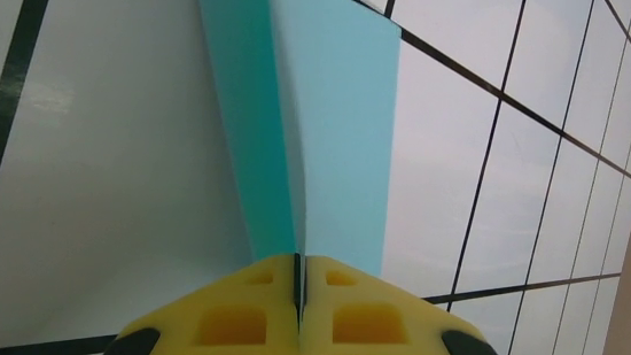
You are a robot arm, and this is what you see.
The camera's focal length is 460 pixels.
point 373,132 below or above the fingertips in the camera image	above
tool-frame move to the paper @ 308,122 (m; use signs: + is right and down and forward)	[0.002, -0.013, 0.046]
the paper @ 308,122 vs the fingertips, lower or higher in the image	higher
